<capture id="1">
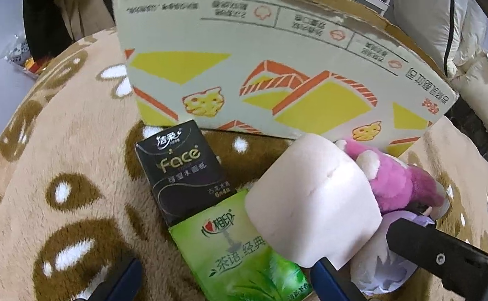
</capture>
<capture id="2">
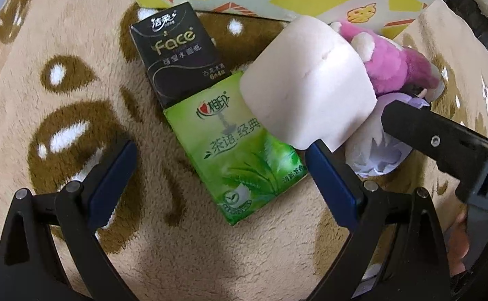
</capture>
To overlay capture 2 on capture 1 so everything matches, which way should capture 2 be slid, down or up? down
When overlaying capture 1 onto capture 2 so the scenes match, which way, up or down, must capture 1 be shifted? up
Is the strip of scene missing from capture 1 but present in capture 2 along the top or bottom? bottom
